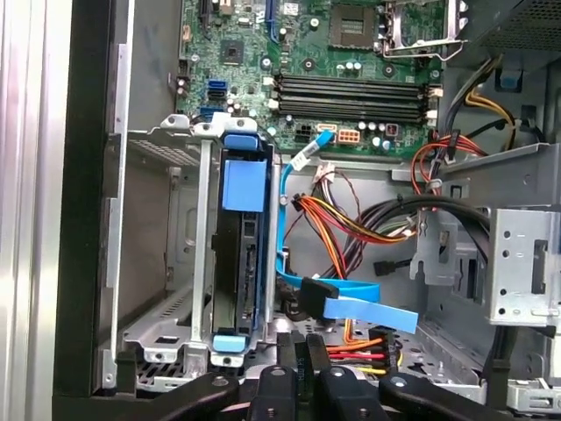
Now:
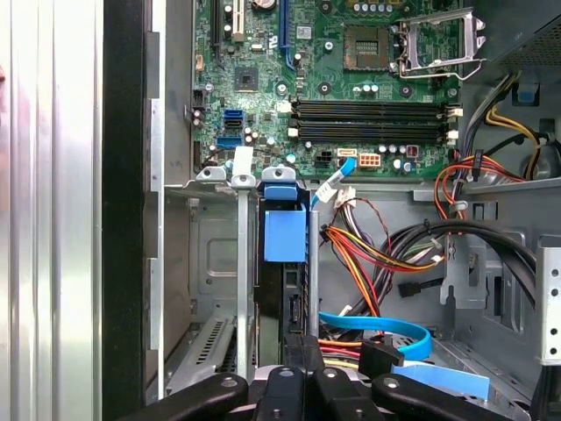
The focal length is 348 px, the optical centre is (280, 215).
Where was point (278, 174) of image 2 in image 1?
[240, 124]
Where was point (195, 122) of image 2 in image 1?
[178, 91]
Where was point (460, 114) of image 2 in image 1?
[440, 94]
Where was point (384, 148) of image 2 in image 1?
[364, 125]
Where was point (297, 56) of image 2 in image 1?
[282, 31]
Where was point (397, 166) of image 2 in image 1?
[376, 144]
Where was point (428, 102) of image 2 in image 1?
[410, 82]
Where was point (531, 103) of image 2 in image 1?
[514, 90]
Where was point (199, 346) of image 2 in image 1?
[167, 305]
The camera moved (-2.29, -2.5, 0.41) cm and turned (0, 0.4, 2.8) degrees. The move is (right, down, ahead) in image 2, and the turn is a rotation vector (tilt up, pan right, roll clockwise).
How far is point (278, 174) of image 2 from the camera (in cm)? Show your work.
Same point in image 1: (240, 124)
Lens distortion: small
With the camera's turn undone = (240, 124) rotated by (0, -0.4, -2.8) degrees = (233, 126)
Parallax in y = 126 − 174 = -48 px
Pixels from centre = 126 − 215 = -89 px
Depth = (focal length × move down − pixels from centre × move ahead) ÷ parallax = (348 × (-2.5) − (-89) × 0.41) ÷ (-48) = (-870 − (-36.49)) ÷ (-48) = -833.51 ÷ (-48) = 17.4 cm
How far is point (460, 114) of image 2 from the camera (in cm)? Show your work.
Same point in image 1: (440, 94)
Lens distortion: small
With the camera's turn undone = (440, 94) rotated by (0, -0.4, -2.8) degrees = (431, 87)
Parallax in x = 431 − 460 = -29 px
Pixels from centre = 431 − 280 = 151 px
Depth = (focal length × move right − pixels from centre × move ahead) ÷ parallax = (348 × (-2.29) − 151 × 0.41) ÷ (-29) = (-796.92 − 61.91) ÷ (-29) = -858.83 ÷ (-29) = 29.6 cm
